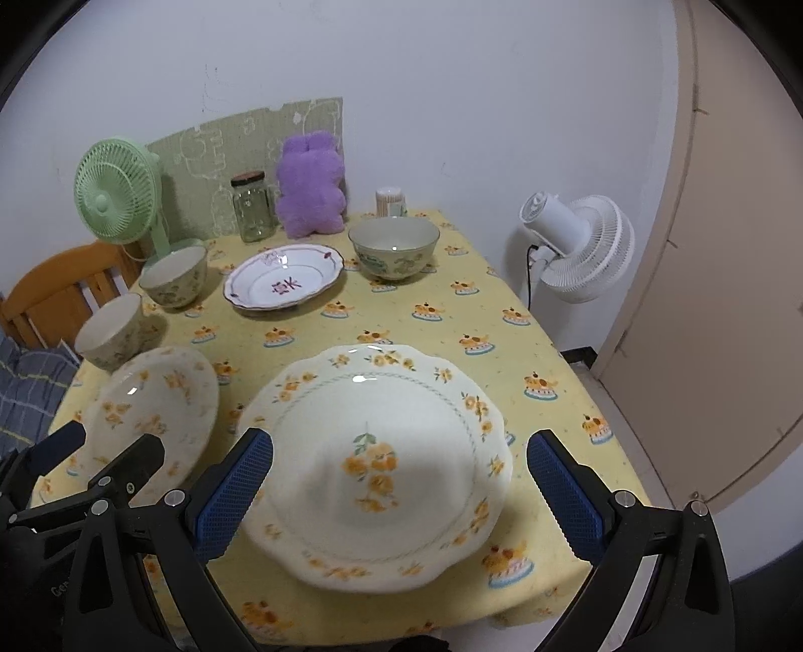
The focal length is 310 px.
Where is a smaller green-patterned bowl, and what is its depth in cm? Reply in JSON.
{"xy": [402, 252], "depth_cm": 36.8}
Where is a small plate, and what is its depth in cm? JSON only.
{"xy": [282, 277], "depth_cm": 44.8}
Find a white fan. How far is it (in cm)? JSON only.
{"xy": [583, 240], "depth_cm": 58.4}
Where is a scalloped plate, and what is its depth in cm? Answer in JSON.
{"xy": [386, 483], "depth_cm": 22.2}
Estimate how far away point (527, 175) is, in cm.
66.9
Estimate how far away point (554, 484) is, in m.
0.083
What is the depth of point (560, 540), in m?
0.180
